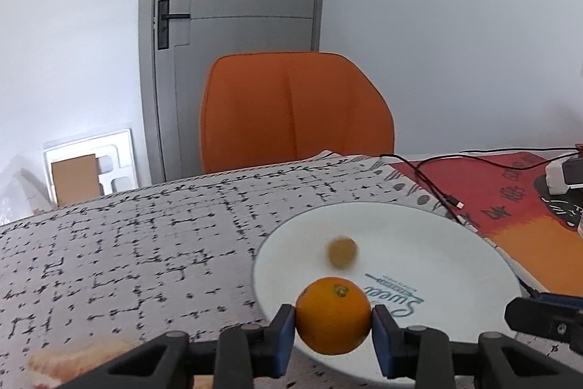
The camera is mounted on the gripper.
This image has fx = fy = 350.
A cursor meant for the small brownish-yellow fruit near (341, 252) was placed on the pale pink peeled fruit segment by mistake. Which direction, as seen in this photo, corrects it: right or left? right
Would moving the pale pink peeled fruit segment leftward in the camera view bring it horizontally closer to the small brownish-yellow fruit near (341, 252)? no
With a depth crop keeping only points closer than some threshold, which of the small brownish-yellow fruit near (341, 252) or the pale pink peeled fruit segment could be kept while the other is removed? the pale pink peeled fruit segment
